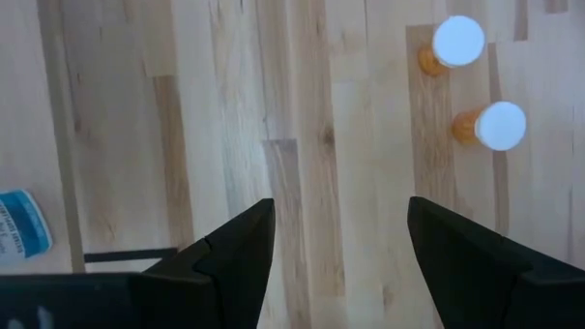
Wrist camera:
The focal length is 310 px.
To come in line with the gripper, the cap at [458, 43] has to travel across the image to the left.
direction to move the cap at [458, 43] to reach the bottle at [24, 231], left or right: left
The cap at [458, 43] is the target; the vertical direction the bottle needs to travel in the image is up.
